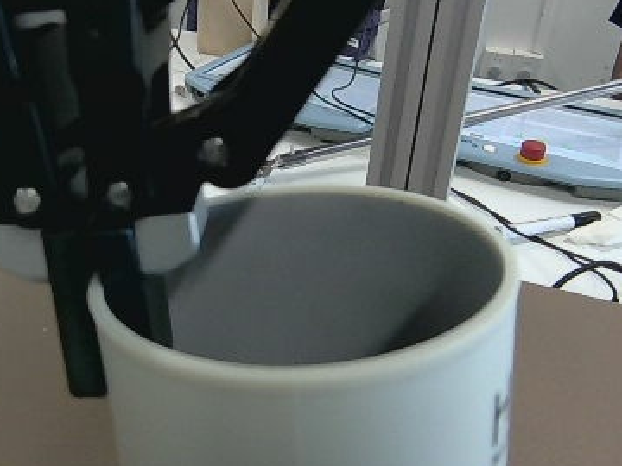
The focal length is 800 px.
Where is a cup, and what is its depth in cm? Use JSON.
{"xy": [327, 459], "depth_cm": 14.3}
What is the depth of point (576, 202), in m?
0.929
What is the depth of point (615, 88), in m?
1.048
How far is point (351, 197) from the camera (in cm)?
21.7
